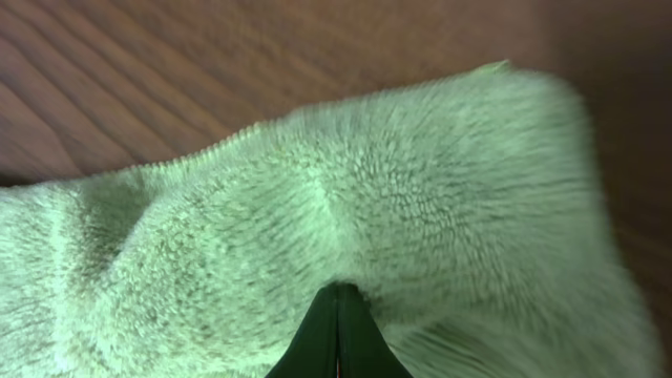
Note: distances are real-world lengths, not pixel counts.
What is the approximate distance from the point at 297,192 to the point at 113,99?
94 mm

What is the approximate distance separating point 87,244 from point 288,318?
0.09 metres

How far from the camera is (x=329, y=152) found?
118 mm

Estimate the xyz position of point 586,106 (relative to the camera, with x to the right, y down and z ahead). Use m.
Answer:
(0.083, -0.027, 0.111)

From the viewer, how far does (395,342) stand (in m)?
0.11

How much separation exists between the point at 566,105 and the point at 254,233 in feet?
0.37

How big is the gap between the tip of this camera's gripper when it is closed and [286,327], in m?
0.03

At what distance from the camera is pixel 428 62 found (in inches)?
4.80

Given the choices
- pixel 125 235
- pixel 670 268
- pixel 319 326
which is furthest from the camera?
pixel 125 235

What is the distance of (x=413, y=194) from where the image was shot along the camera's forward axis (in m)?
0.11

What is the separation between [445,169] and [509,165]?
0.02 meters

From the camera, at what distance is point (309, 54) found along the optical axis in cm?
13.1

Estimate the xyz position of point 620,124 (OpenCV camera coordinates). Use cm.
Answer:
(9.3, -2.0, 10.9)

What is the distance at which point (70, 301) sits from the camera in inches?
5.07

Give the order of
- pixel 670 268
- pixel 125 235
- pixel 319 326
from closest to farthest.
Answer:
pixel 319 326 → pixel 670 268 → pixel 125 235

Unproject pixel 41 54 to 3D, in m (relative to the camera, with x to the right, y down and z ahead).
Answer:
(-0.133, -0.061, 0.154)

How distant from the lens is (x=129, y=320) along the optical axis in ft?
0.39

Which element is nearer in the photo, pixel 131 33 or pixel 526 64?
pixel 526 64

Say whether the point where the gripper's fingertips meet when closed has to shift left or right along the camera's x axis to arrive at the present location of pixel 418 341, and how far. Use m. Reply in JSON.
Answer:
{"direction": "right", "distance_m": 0.027}

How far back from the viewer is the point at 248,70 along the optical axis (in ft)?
0.44

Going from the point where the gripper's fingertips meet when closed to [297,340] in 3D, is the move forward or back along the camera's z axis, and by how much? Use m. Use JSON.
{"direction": "back", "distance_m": 0.030}

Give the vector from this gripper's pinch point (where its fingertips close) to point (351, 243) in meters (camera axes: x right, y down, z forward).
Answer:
(0.006, -0.017, 0.016)

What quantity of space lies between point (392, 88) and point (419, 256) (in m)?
0.06

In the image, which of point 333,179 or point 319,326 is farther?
point 333,179

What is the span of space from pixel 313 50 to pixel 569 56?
0.09m

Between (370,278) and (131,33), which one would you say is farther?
(131,33)

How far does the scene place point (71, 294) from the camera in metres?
0.13
